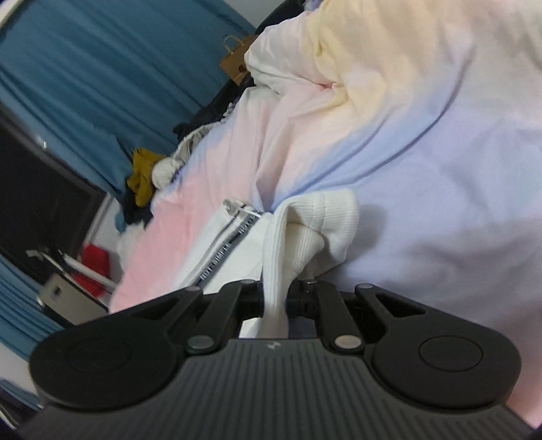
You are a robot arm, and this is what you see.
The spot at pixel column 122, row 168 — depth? 1235 mm.
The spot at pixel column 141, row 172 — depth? 1041 mm.
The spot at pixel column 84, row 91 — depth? 1053 mm.
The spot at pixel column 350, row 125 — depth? 241 mm.
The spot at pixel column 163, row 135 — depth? 1376 mm.
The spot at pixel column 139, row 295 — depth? 390 mm.
